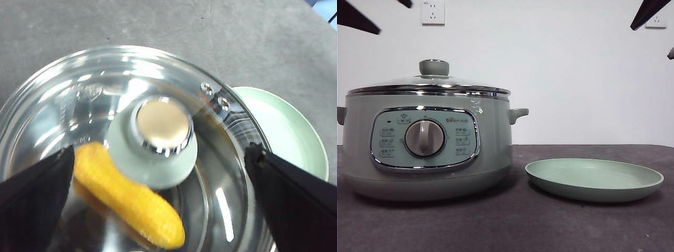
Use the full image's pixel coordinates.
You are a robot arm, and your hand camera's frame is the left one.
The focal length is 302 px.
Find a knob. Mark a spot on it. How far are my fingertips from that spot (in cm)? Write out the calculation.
Where the fingertips would meet: pixel (160, 154), depth ≈ 13.3 cm
Knob: pixel (159, 133), depth ≈ 20.5 cm
Ahead = object depth - fingertip depth = 20.5 - 13.3 = 7.2 cm
Right of the fingertips ≈ -0.1 cm
Down from the fingertips ≈ 0.1 cm
Straight-line distance = sqrt(ahead^2 + right^2 + down^2) = sqrt(7.2^2 + (-0.1)^2 + 0.1^2) = 7.2 cm
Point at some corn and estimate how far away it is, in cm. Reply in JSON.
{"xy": [126, 195], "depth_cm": 28.0}
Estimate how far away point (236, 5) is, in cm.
73.1
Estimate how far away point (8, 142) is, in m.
0.245
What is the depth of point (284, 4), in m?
0.805
